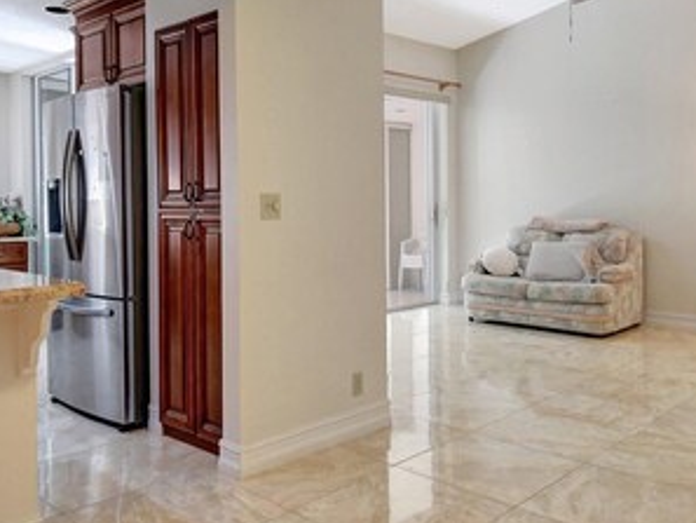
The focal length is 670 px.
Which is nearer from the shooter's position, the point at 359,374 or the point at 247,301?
the point at 247,301

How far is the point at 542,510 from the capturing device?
2.69 meters

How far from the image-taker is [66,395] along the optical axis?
13.6 feet

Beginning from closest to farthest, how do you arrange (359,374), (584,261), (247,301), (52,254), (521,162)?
(247,301)
(359,374)
(52,254)
(584,261)
(521,162)

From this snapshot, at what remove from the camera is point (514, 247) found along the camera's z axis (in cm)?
698

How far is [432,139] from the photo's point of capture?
8.04 meters

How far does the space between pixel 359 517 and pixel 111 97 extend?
2.53m

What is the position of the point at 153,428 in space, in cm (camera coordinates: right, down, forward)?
(-106, 90, 375)

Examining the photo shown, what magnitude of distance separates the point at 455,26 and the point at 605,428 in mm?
4875

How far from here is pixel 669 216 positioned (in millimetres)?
6337

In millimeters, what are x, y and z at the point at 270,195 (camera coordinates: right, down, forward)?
(-352, -307, 3059)

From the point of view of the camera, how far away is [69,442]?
3.60m

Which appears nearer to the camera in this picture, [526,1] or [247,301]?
[247,301]

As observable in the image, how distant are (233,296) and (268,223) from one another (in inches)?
14.3

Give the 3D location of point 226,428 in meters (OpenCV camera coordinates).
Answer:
(-0.55, 0.75, 3.12)

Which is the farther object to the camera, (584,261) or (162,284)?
(584,261)

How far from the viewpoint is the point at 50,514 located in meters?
2.73

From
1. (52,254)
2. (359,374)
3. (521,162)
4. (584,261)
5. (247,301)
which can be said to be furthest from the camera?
(521,162)

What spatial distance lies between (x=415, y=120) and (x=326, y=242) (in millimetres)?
6443

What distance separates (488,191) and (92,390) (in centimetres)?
514

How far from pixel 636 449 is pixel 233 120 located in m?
2.48

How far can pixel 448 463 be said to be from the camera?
10.5ft

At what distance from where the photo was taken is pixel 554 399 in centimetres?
417
